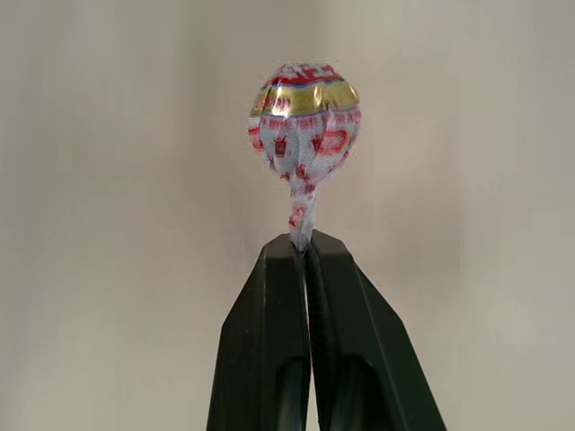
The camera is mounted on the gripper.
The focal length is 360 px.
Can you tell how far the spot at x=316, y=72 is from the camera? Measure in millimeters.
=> 85 millimeters
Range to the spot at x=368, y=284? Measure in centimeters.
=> 7.4 centimeters
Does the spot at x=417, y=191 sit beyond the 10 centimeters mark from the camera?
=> yes
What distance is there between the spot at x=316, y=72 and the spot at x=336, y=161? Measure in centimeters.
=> 2.2 centimeters
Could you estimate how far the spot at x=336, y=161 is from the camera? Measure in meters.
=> 0.087 meters
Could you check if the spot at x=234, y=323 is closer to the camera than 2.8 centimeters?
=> no
